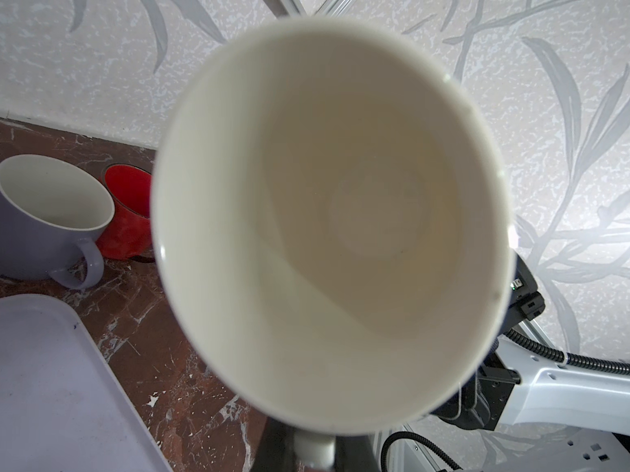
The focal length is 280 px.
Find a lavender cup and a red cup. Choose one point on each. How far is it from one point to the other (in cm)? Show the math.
Lavender cup: at (41, 228), depth ~ 23.8 cm
Red cup: at (126, 212), depth ~ 31.3 cm
Gap across the image ~ 2.9 cm
Depth gap = 31.3 - 23.8 = 7.5 cm
Total distance = sqrt(gap across the image**2 + depth gap**2) = sqrt(2.9**2 + 7.5**2) = 8.0 cm
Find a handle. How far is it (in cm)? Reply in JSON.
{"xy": [314, 450], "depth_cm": 6.6}
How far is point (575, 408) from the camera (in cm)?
25.2
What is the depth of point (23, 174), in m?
0.259
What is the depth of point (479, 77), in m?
0.573
